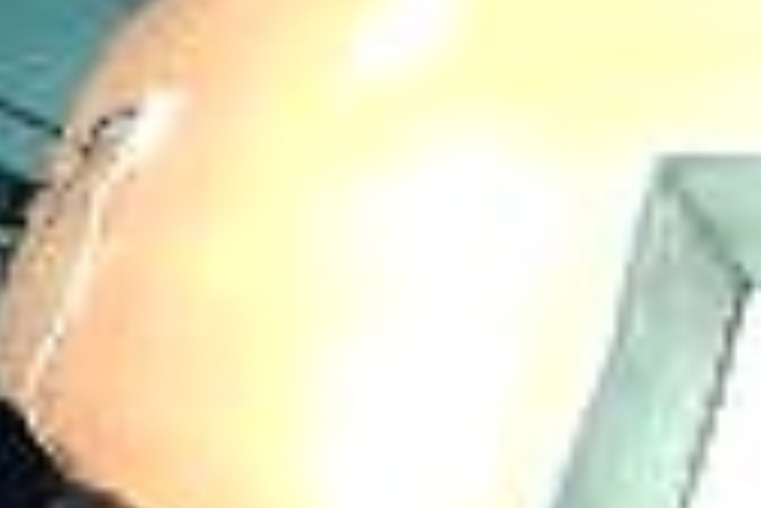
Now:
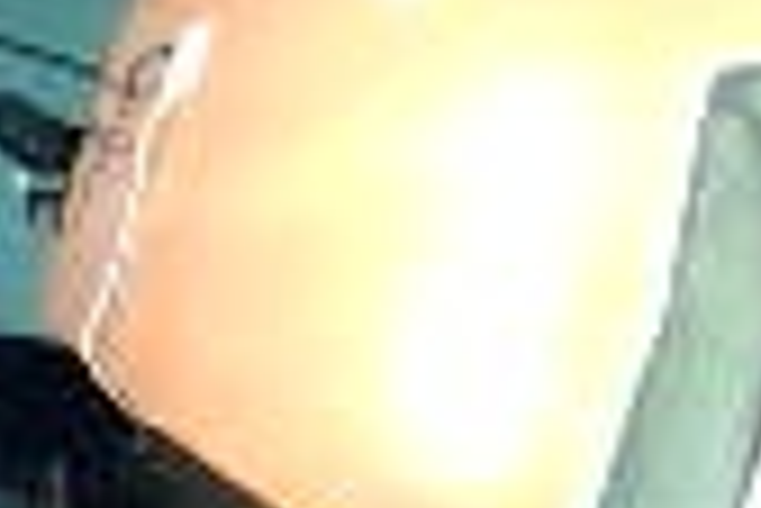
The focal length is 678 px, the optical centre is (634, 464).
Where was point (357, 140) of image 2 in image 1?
[314, 211]
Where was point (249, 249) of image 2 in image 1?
[199, 309]
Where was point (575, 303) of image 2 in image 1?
[516, 369]
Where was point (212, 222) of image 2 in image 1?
[163, 281]
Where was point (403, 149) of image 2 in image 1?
[358, 221]
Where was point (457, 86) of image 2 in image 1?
[413, 165]
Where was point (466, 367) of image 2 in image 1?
[410, 427]
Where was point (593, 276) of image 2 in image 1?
[534, 344]
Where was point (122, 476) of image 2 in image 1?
out of view
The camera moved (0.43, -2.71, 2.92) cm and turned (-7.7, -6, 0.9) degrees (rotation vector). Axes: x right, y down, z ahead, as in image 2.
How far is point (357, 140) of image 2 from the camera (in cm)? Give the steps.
Match in image 1: (314, 211)
Lens distortion: too large to triangulate
Depth by eye: about 69.0 cm
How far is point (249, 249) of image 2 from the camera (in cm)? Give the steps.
Match in image 1: (199, 309)
Lens distortion: too large to triangulate
Depth by eye: about 81.5 cm
